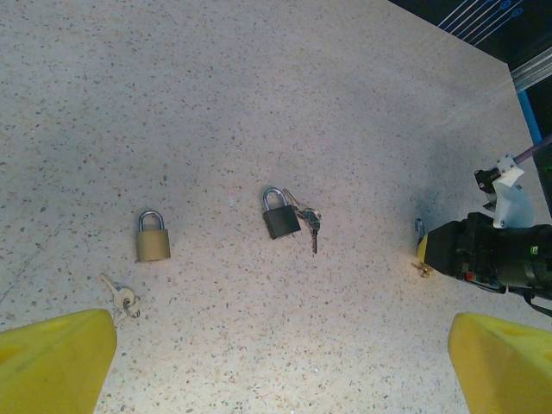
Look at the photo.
Q: distance camera the brass padlock at 153,244
Use a full sentence.
A: The scene depth at the brass padlock at 153,244 is 27 cm.
Q: What's the z-distance of the black padlock at 282,221 from the camera? Tell me briefly.
A: The black padlock at 282,221 sits 33 cm from the camera.
Q: Can you tell if pixel 153,327 is closer to the camera than pixel 485,93? Return a boolean.
A: true
Q: How far back from the lens is pixel 540,153? Tell me briefly.
A: Pixel 540,153 lies at roughly 27 cm from the camera.
Q: depth of pixel 374,176
Use a full sentence.
A: Relative to the camera, pixel 374,176 sits at a depth of 43 cm.
